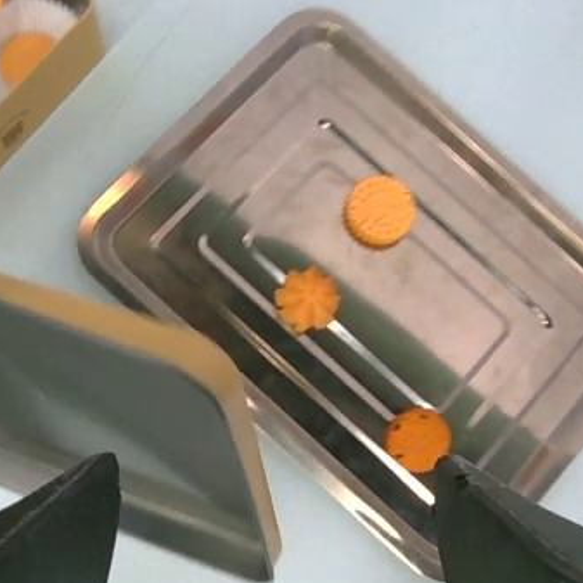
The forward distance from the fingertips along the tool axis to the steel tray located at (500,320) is 0.250 metres.
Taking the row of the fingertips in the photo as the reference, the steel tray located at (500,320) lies above it.
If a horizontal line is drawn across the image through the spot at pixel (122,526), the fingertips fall above it.
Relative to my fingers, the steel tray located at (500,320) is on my right.
